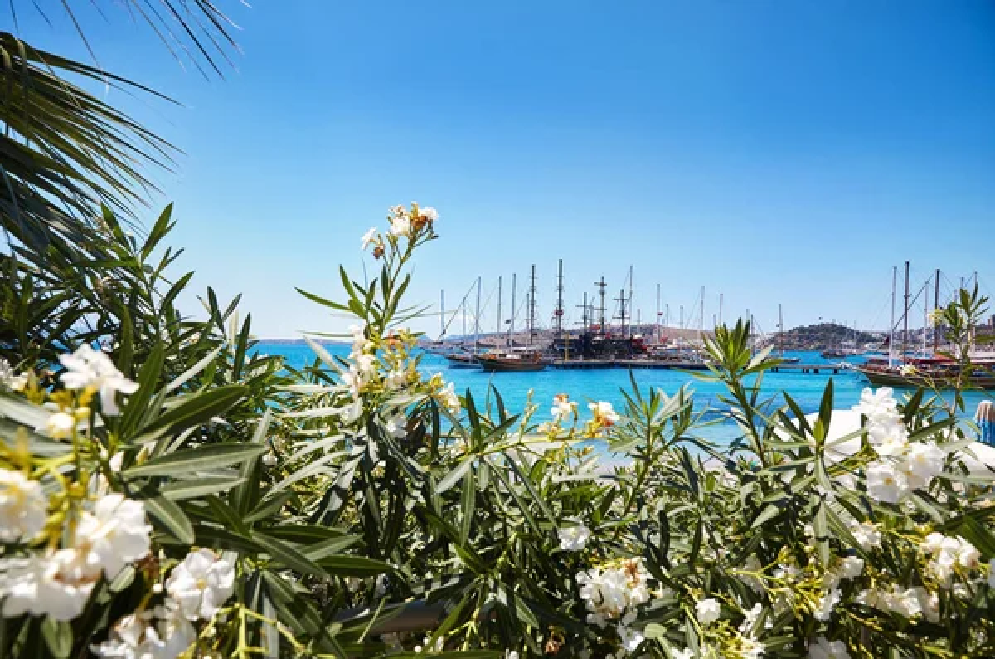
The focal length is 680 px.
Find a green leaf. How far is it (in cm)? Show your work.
Pixel: (196, 460)
Endpoints: (123, 473), (264, 447)
Span in the image = √((264 - 123)² + (473 - 447)²) = 143 px
Real span ≈ 11.9 cm
Distance from the camera = focal length · real span / span in the image = 680 · 11.9 / 143 = 56.6 cm
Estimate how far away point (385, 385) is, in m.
0.614
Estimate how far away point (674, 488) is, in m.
0.633
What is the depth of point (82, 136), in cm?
73.2
